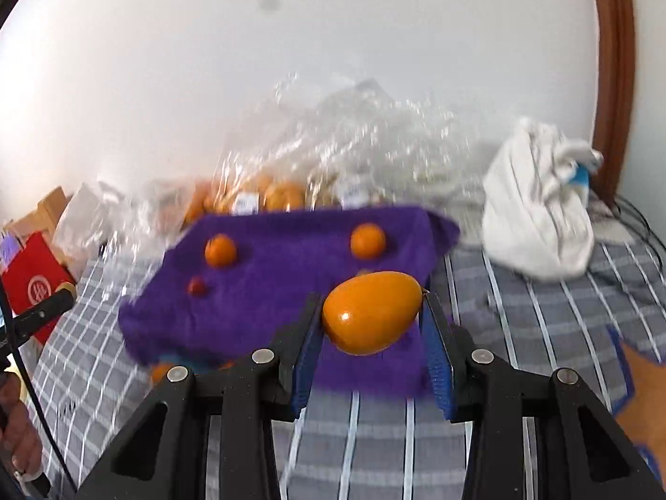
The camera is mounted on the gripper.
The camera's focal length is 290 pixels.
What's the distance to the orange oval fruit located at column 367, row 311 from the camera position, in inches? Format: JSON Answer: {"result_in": 4.0}
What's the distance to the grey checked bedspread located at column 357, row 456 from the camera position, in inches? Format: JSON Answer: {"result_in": 6.3}
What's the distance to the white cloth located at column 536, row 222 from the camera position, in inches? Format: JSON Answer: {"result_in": 9.8}
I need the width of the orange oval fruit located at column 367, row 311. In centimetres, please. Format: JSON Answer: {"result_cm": 2.9}
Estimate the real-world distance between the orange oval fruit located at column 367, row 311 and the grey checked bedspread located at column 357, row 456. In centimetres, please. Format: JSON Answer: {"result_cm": 14.6}
